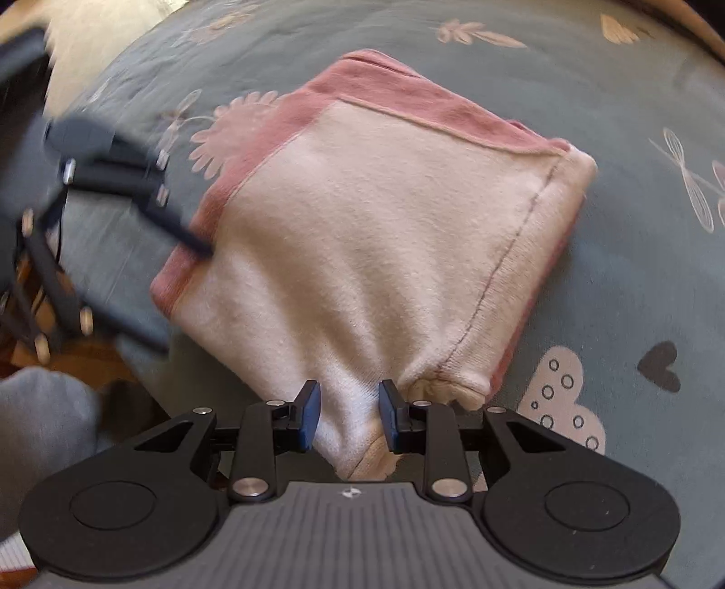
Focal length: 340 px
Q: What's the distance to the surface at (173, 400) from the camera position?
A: Approx. 0.254 metres.
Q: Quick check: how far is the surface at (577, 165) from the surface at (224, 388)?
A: Approx. 0.303 metres.
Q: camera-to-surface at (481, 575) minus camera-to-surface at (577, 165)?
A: Approx. -0.134 metres.
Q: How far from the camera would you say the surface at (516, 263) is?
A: Approx. 0.170 metres.
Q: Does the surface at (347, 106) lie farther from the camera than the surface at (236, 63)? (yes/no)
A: No.
